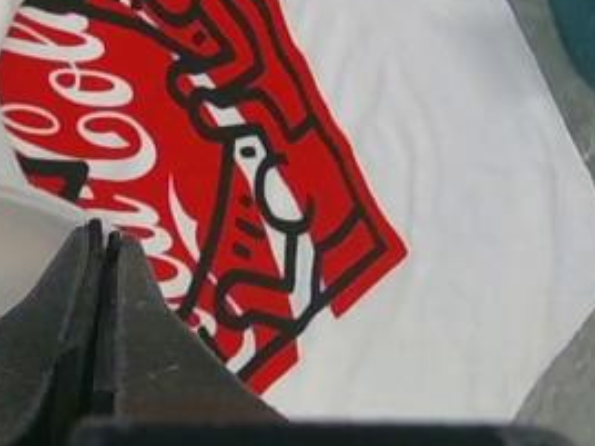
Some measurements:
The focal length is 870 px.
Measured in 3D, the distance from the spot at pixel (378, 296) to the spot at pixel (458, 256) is 8 cm.
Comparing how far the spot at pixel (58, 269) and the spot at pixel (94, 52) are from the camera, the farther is the spot at pixel (94, 52).
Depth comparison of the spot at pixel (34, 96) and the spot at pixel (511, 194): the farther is the spot at pixel (511, 194).
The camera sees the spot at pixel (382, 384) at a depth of 47 cm.
